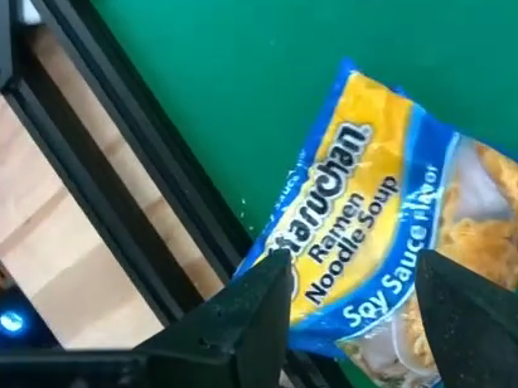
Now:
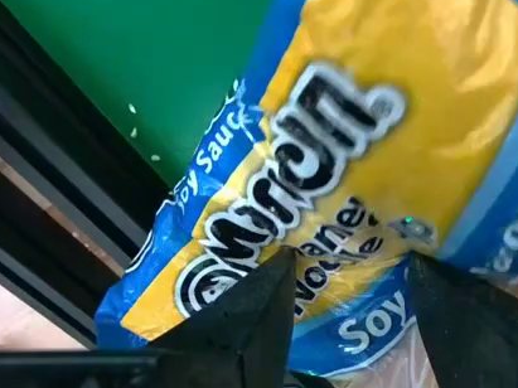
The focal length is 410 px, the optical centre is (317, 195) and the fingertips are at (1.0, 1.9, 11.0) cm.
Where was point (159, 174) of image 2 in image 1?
[243, 226]
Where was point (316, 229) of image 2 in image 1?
[331, 224]
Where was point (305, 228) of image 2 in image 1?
[325, 226]
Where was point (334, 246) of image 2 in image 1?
[339, 235]
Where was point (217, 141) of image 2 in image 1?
[283, 193]
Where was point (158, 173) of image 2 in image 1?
[243, 225]
